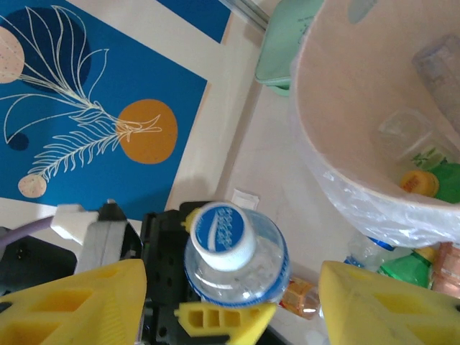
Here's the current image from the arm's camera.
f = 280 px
<question>How is the blue label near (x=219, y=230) positioned relative to the camera? Give its x, y, z in centimetres, where the axes are x right, y down, z forward.</question>
<answer>(-0.4, 2.8, 13.6)</answer>
<question>Please determine the vector pointing from the gripper's fingertips to the green bottle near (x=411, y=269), with components in centimetres along the camera axes (x right, y down, z forward).</question>
<answer>(24.8, 9.8, 28.7)</answer>
